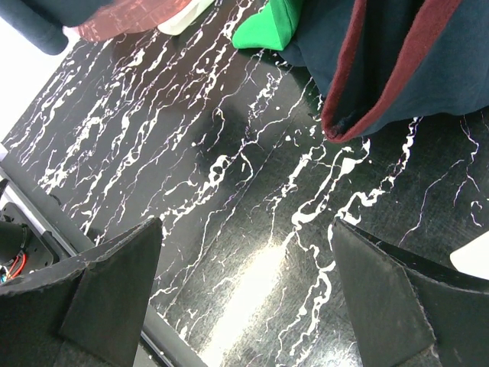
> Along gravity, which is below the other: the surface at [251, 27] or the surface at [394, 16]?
The surface at [251, 27]
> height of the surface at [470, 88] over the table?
6.9cm
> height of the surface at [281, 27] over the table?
6.0cm
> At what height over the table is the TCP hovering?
17.2cm
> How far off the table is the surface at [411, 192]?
0.0cm
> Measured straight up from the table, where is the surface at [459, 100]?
5.7cm
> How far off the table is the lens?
30.5cm
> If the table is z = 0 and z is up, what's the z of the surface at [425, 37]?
18.0cm
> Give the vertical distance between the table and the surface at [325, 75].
1.7cm
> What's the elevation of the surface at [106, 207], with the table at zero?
0.0cm
